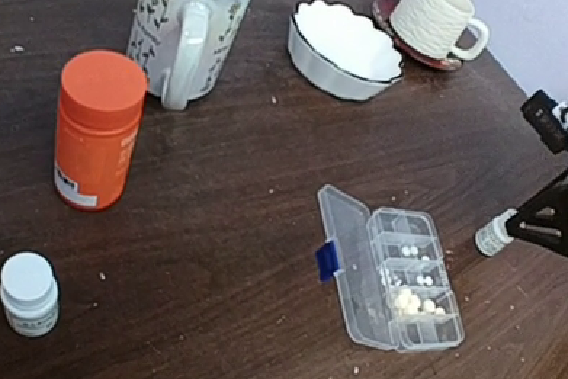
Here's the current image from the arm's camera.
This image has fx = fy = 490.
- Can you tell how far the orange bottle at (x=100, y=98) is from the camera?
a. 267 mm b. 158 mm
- a
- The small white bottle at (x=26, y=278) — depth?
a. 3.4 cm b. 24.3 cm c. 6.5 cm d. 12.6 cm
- b
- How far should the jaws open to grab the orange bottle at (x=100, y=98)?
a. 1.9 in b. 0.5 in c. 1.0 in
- a
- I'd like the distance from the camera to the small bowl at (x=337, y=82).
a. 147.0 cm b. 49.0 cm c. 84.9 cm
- b
